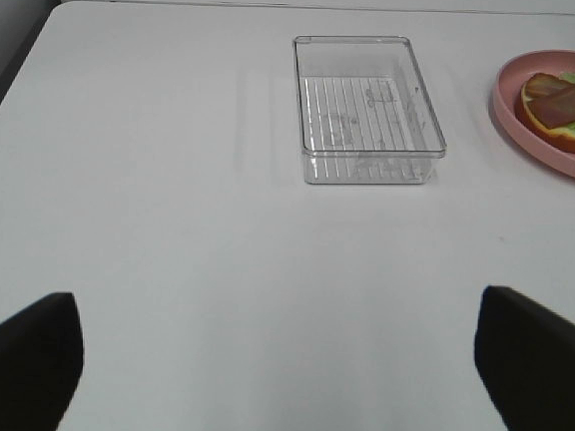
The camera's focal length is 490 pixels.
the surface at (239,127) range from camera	0.529 metres
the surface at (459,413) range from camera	0.352 metres
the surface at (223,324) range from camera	0.385 metres
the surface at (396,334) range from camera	0.386 metres
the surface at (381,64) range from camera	0.588 metres
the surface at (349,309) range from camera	0.398 metres
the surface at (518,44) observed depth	0.653 metres
